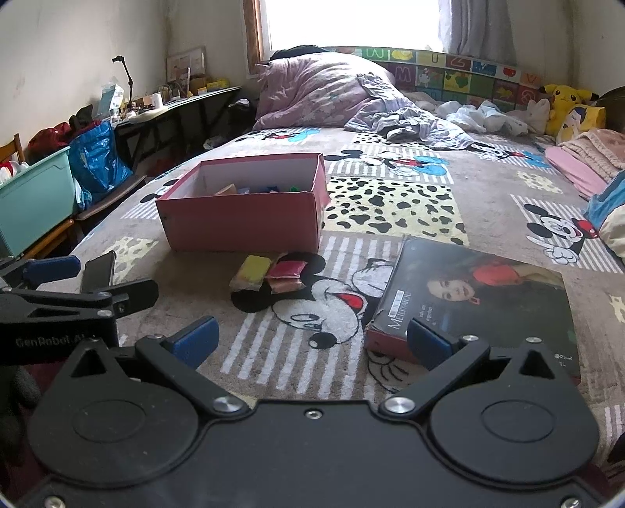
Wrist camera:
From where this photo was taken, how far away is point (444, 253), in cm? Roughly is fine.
40 centimeters
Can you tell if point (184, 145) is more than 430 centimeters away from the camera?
no
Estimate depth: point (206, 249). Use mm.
493 millimeters
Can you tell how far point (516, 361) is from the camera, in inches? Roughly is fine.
3 inches
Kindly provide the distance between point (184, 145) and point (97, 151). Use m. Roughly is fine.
1.10 meters
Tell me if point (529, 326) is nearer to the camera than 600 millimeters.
yes
